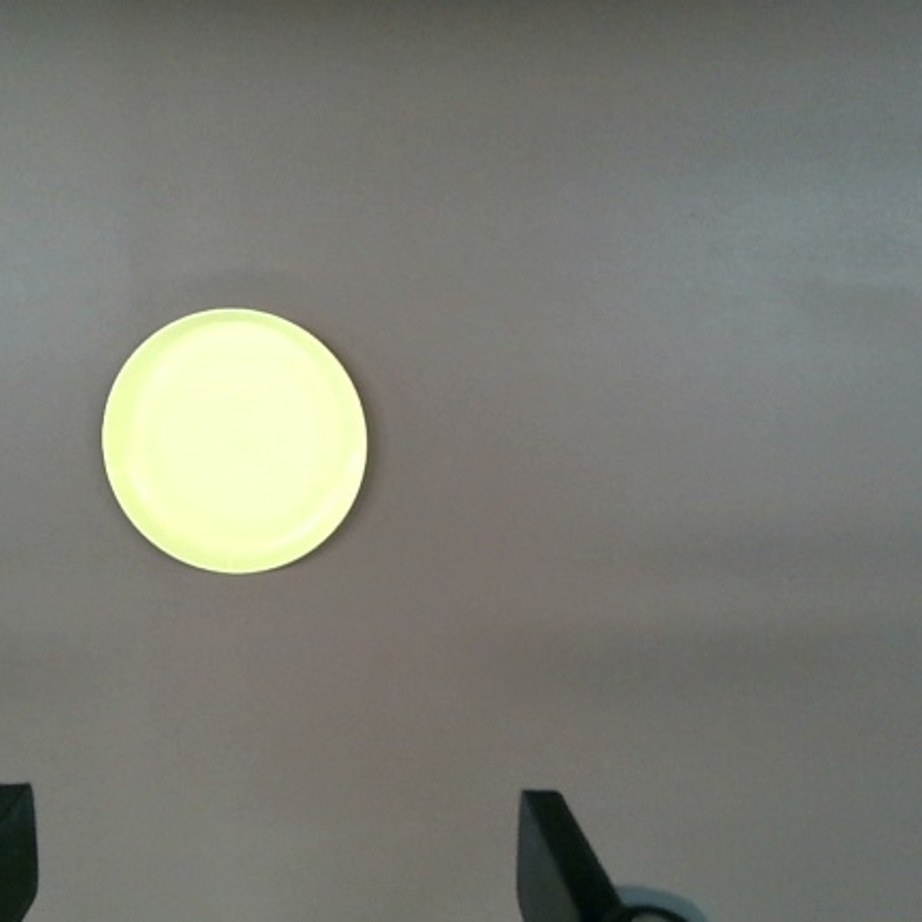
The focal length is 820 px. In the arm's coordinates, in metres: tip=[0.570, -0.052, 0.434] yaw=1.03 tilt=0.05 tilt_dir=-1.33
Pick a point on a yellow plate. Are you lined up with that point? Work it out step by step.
Yellow plate: pixel (234, 441)
Going straight down, the gripper lands at: (341, 504)
Offset right in the picture ~ -0.076 m
Offset up in the picture ~ 0.045 m
Picture right, in the arm's axes = (cos(yaw), sin(yaw)) = (cos(1.03), sin(1.03)) = (0.515, 0.857)
Picture up, in the arm's axes = (-sin(yaw), cos(yaw)) = (-0.857, 0.515)
Move = offset right * picture right + offset up * picture up = -0.076 * (0.515, 0.857) + 0.045 * (-0.857, 0.515) = (-0.078, -0.042) m
New position = tip + move = (0.570, -0.052) + (-0.078, -0.042) = (0.492, -0.094) m
Distance to move = sqrt((-0.078)**2 + (-0.042)**2) = 0.089 m
Lined up (within 0.02 m)? 0.089 >= 0.02, so no
